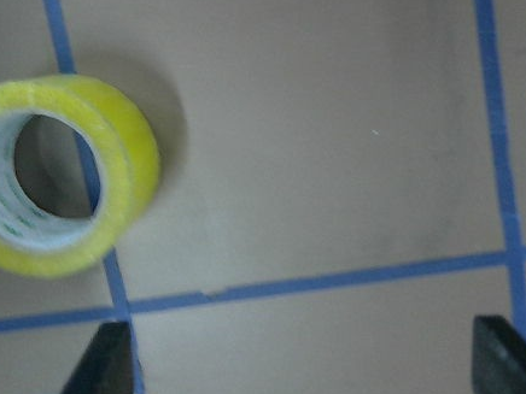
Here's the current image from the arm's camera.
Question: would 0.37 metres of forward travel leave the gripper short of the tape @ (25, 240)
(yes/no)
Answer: no

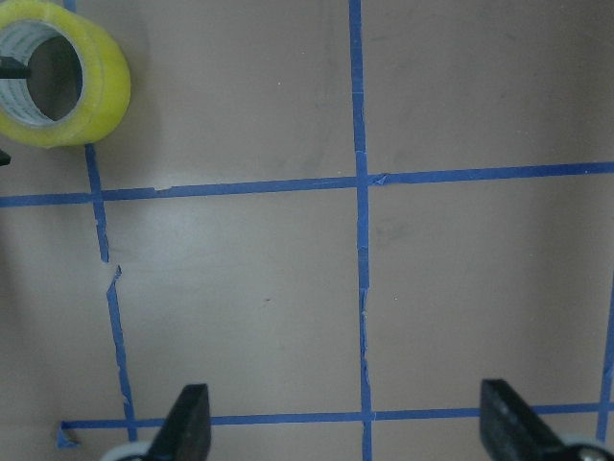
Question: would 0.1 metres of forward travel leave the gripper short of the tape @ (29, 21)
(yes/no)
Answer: yes

